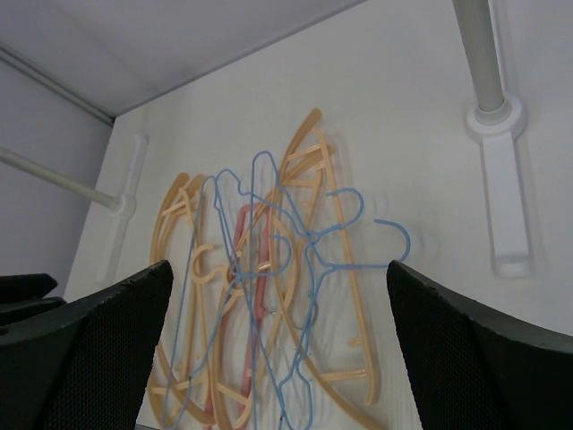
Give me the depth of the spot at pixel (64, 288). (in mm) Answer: 845
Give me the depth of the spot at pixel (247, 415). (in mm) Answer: 436
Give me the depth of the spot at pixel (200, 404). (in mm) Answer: 493
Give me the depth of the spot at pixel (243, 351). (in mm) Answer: 490
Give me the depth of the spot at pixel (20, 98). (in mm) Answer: 835
